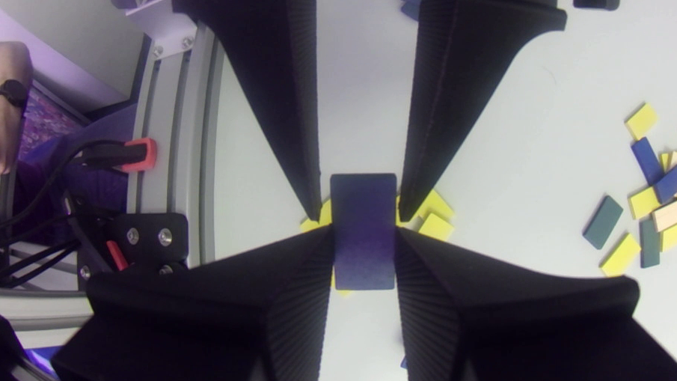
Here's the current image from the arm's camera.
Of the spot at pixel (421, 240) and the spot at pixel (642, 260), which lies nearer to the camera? spot at pixel (421, 240)
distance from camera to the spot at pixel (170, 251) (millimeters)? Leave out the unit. 249
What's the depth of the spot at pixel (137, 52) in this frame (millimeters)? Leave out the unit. 1226
